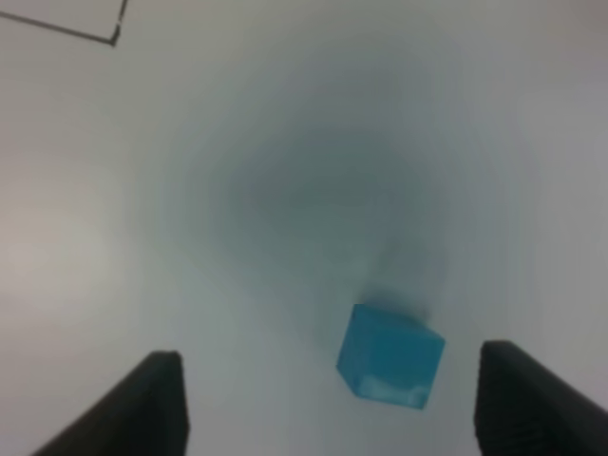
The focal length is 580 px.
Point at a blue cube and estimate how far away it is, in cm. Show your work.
Pixel: (389, 358)
Opposite edges: (343, 344), (435, 372)
Apparent size = √((435 - 343)² + (372 - 344)²) = 96 px
Actual size ≈ 5.1 cm
Depth = focal length × actual size / apparent size = 580 × 5.1 / 96 = 30.8 cm
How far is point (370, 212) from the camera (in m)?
0.320
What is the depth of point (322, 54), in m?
0.306
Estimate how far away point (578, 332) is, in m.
0.356
